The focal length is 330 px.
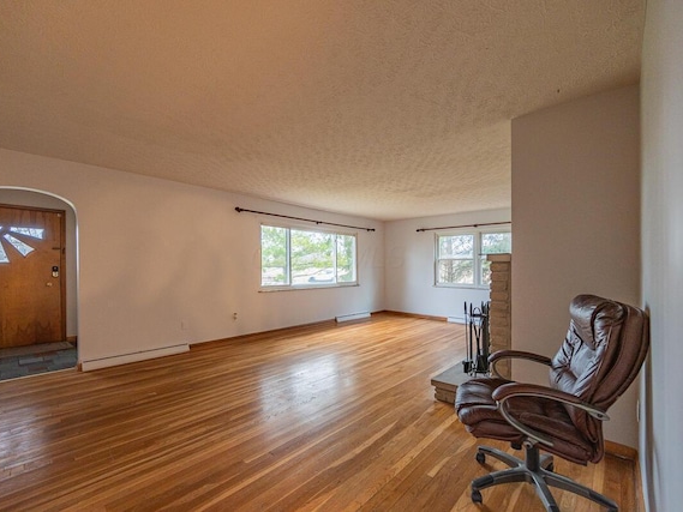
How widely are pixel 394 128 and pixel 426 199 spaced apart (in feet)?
9.83

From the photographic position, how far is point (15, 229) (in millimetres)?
4470

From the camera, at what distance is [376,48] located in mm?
1729

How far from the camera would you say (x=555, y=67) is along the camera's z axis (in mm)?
1952

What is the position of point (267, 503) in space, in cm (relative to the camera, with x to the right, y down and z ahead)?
(-38, 124, 164)

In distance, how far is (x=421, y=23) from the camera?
61.3 inches

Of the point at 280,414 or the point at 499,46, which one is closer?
the point at 499,46

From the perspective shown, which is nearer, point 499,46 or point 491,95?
point 499,46

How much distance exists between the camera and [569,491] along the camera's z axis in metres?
1.64

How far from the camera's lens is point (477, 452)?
83.0 inches

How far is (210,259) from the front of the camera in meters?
4.81

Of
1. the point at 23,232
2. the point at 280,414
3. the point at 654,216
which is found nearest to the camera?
the point at 654,216

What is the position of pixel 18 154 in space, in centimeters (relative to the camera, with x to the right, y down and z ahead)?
(-330, -104, 322)

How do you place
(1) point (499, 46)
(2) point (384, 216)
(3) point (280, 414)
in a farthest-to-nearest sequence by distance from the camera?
(2) point (384, 216)
(3) point (280, 414)
(1) point (499, 46)

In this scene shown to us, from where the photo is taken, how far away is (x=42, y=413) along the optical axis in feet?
8.40

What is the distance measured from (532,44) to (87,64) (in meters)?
2.43

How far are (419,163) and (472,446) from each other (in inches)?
108

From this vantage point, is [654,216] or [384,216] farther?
[384,216]

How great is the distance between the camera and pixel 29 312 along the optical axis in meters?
4.56

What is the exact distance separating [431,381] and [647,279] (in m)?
1.87

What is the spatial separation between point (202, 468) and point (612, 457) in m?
2.52

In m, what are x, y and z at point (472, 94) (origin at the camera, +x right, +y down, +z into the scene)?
(0.87, -1.08, 2.24)

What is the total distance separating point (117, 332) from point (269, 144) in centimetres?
292
